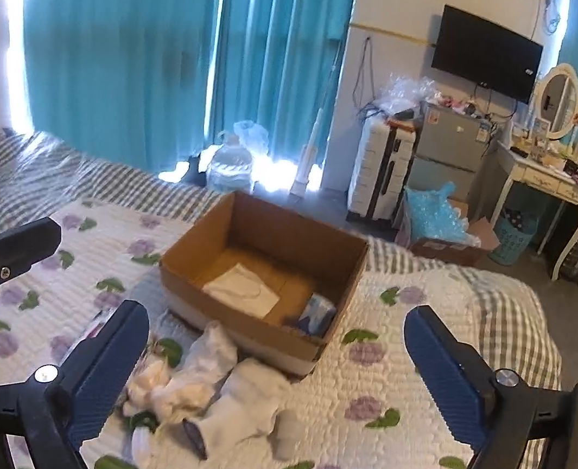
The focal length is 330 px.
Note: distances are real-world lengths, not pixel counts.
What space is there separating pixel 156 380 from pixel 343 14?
2.268m

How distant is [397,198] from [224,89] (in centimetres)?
141.2

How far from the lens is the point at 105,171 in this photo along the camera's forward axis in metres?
0.689

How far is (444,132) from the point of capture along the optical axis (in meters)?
1.646

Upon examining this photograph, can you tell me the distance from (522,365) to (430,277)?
0.221 meters

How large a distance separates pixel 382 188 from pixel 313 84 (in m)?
0.875

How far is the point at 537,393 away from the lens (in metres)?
0.065

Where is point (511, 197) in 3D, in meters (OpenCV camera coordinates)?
(1.488, -0.222, 1.873)

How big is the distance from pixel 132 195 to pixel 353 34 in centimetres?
182.6

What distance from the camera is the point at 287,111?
222.7 centimetres

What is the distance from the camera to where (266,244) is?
1.786ft

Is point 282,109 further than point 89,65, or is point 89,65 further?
point 282,109

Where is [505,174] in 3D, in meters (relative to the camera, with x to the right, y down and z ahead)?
(1.304, -0.337, 1.692)

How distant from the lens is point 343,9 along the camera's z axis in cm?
182.4

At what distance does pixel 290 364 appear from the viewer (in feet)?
1.268

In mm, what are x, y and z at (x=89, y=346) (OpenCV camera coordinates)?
(-56, 33, 80)

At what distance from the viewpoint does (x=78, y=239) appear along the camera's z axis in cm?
51.1

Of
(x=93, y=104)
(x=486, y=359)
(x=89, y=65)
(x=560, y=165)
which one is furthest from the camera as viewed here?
(x=560, y=165)

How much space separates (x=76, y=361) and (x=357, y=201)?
1975 millimetres

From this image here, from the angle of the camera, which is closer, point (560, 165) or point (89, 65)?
point (89, 65)

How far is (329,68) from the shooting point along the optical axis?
2.050 meters

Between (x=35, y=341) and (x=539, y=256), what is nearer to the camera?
(x=35, y=341)

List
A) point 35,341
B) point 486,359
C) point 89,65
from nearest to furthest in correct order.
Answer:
point 35,341
point 486,359
point 89,65
